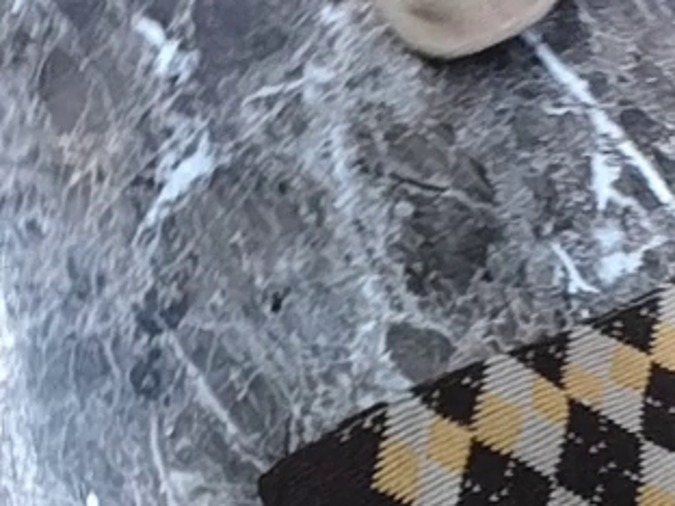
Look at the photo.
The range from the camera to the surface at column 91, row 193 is 0.196 m.
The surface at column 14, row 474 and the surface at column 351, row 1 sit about 0.174 m from each other.
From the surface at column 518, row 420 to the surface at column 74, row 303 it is 0.114 m.
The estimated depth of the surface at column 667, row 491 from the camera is 0.164 m.
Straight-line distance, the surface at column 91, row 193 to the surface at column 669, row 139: 0.179 m.
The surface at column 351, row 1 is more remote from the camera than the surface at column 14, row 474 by 0.074 m.
